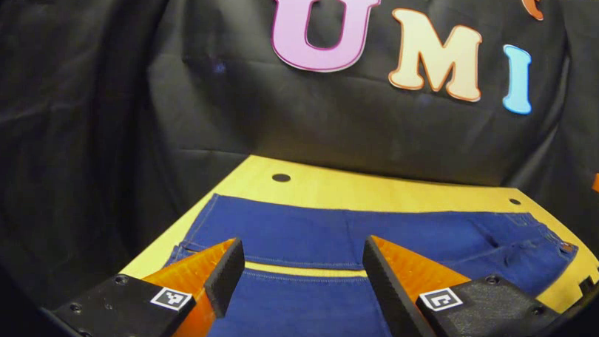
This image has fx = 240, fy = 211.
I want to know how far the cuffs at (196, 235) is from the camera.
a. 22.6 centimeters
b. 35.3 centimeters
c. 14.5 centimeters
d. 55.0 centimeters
b
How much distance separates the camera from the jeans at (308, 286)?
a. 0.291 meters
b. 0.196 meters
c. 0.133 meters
a
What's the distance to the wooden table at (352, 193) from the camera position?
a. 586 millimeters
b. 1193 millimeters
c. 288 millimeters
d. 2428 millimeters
a
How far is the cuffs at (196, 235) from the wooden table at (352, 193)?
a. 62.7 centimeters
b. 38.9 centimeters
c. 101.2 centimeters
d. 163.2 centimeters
b
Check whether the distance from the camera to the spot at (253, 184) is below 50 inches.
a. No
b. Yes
b
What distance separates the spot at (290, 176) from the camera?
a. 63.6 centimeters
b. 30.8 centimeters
a
